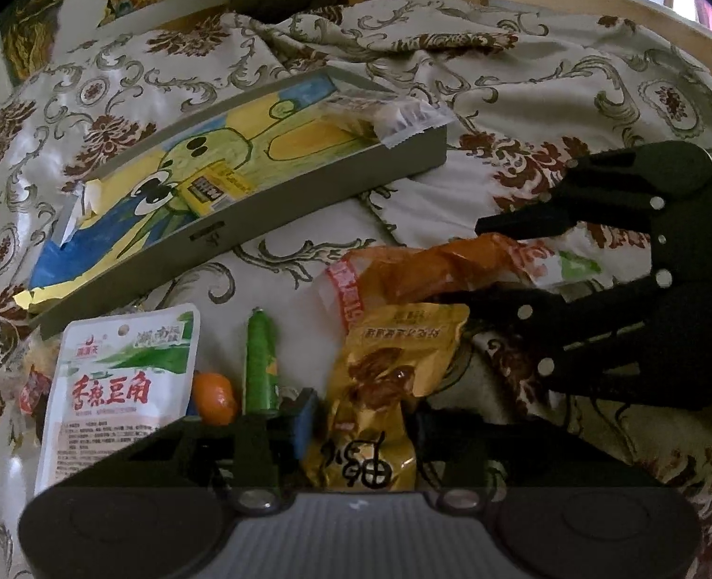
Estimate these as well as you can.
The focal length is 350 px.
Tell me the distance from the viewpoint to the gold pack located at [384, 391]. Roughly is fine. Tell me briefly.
13 centimeters from the camera.
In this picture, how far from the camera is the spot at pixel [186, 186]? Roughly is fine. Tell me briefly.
Depth: 27 centimeters.
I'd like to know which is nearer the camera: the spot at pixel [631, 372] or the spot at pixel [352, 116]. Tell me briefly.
The spot at pixel [631, 372], it seems.
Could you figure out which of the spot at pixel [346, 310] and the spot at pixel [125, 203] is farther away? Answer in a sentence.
The spot at pixel [125, 203] is the more distant one.
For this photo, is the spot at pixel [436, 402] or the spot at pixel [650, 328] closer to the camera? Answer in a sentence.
That's the spot at pixel [650, 328].
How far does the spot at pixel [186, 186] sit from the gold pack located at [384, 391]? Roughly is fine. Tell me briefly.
About 25 centimeters, straight-line.
